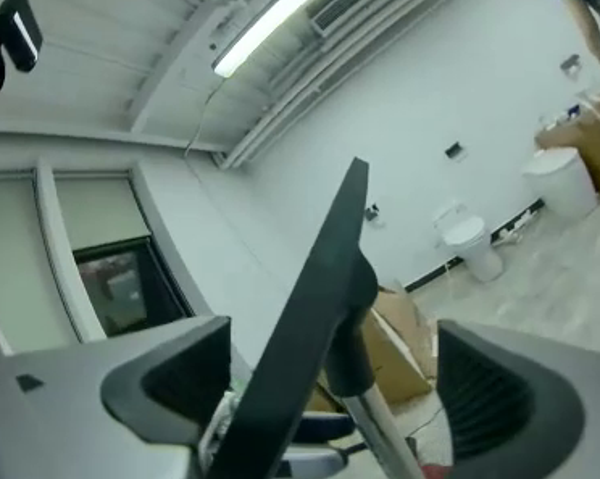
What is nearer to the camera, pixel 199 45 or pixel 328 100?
pixel 199 45

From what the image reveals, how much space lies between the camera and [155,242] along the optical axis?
1.982m

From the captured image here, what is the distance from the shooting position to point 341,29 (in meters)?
1.733

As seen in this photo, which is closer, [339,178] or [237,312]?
[237,312]

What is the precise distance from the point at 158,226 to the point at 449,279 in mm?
2676

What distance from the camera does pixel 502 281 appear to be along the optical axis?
4.826ft

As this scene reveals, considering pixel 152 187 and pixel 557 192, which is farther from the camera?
pixel 152 187

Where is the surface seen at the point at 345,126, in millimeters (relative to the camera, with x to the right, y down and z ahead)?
(492, -1233, 2441)

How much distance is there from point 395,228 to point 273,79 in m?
2.098

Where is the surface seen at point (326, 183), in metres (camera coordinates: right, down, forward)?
(0.298, -0.637, 2.695)

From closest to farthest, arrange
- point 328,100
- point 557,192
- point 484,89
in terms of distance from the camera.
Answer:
1. point 557,192
2. point 484,89
3. point 328,100

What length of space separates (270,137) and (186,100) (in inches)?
44.37

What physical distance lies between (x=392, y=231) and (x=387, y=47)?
2045 millimetres

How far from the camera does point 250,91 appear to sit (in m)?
2.311

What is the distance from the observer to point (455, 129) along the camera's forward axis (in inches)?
76.77

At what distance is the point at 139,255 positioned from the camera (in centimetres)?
193.7

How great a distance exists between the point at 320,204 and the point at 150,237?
1770mm

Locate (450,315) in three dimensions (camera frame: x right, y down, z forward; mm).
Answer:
(1120, 613, 1641)

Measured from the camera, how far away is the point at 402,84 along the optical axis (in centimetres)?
206.3

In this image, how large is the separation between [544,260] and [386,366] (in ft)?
4.343

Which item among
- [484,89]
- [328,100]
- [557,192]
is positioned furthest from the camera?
[328,100]

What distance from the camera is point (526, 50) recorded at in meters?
1.368

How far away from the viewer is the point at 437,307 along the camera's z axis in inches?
73.99
